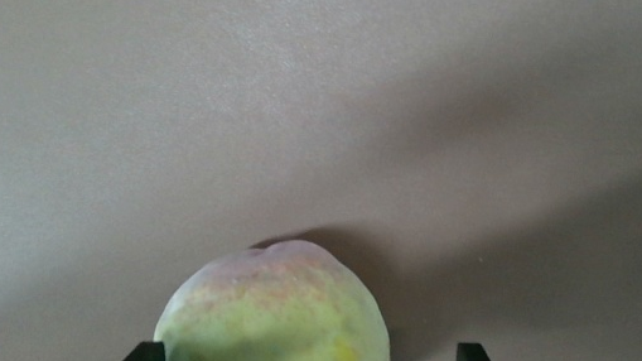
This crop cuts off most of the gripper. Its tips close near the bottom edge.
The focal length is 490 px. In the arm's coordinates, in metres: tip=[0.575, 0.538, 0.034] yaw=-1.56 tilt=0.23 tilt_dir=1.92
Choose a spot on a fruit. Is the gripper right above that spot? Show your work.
Fruit: at (274, 352)
Going straight down, the gripper lands at: (316, 353)
Offset right in the picture ≈ -0.007 m
Offset up in the picture ≈ 0.012 m
Picture right, in the arm's axes = (cos(yaw), sin(yaw)) = (cos(-1.56), sin(-1.56)) = (0.011, -1.000)
Picture up, in the arm's axes = (-sin(yaw), cos(yaw)) = (1.000, 0.011)
Move = offset right × picture right + offset up × picture up = -0.007 × (0.011, -1.000) + 0.012 × (1.000, 0.011) = (0.012, 0.007) m
Target = tip + move = (0.575, 0.538) + (0.012, 0.007) = (0.587, 0.545) m
Length of the move = √(0.012² + 0.007²) = 0.014 m
Lined up (within 0.02 m)? 0.014 < 0.02, so yes
